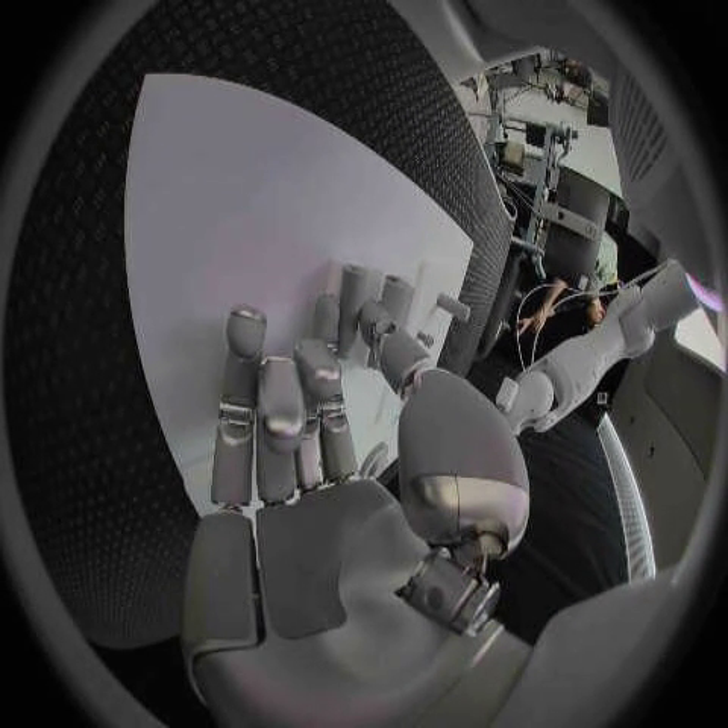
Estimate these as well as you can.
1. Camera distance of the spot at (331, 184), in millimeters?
Around 103 mm.
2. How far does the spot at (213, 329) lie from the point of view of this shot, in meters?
I'd say 0.091 m.
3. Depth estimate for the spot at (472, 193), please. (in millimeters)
Maybe 227 mm.
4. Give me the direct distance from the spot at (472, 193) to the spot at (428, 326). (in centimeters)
Just about 17.6 cm.
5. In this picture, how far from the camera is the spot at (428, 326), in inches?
I'd estimate 10.4 in.
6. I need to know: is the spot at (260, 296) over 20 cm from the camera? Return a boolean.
false
